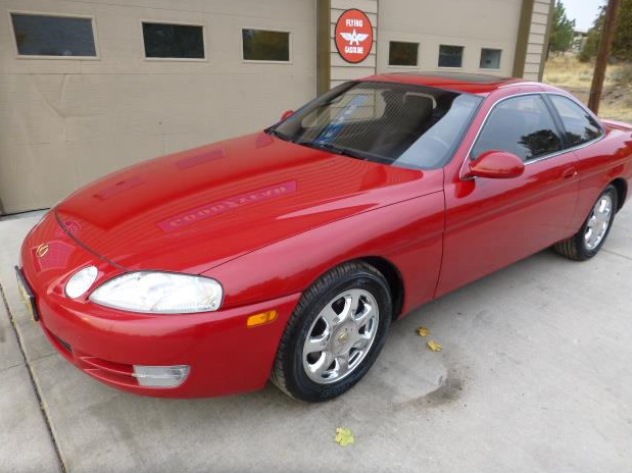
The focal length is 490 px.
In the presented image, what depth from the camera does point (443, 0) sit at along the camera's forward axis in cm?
776

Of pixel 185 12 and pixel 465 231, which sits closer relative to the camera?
pixel 465 231

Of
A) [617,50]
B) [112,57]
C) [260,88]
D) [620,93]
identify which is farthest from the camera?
[617,50]

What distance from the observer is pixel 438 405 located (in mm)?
2426

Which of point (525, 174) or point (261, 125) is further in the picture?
point (261, 125)

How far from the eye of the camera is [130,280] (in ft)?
6.27

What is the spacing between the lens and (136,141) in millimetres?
5363

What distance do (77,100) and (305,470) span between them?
4358 mm

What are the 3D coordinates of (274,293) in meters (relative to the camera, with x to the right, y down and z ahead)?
(-0.17, 0.23, 1.97)

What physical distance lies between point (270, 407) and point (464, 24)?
25.6 feet

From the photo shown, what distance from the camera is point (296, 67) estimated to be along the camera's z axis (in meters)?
6.39

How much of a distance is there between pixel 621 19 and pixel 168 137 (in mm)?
35583

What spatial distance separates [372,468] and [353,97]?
2.41 meters

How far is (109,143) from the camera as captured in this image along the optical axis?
5197 millimetres

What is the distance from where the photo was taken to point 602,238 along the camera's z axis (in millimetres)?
4329

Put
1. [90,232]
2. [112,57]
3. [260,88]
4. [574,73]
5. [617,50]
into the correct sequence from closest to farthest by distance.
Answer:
[90,232] → [112,57] → [260,88] → [617,50] → [574,73]

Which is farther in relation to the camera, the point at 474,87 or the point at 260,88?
the point at 260,88

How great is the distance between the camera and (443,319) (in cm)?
321

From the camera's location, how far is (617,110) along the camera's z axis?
18358mm

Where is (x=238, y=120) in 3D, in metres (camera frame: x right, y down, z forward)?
(-0.96, -1.43, 6.05)

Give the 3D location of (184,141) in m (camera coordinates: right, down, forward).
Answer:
(-1.53, -1.11, 5.68)

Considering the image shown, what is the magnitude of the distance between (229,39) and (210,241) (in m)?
4.42

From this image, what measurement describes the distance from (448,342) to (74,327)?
206 cm
